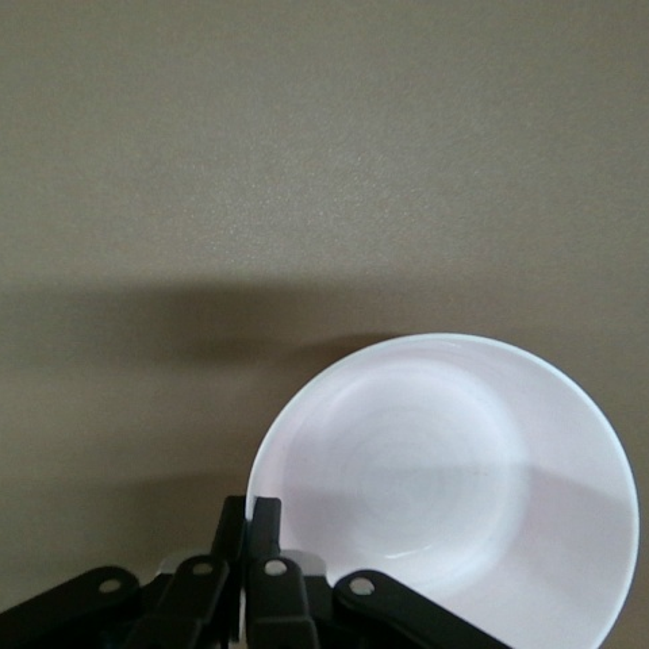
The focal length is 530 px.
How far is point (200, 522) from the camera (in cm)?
19.1
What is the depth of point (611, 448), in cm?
15.0
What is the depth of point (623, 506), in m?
0.149
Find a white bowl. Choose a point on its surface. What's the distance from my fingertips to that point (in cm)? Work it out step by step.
Where the fingertips would meet: at (251, 528), depth ≈ 16.4 cm
White bowl: at (444, 463), depth ≈ 18.8 cm
Ahead = object depth − fingertip depth = 18.8 − 16.4 = 2.4 cm
Right of the fingertips ≈ 6.8 cm
Down from the fingertips ≈ -1.4 cm
Total distance = √(ahead² + right² + down²) = √(2.4² + 6.8² + (-1.4)²) = 7.3 cm
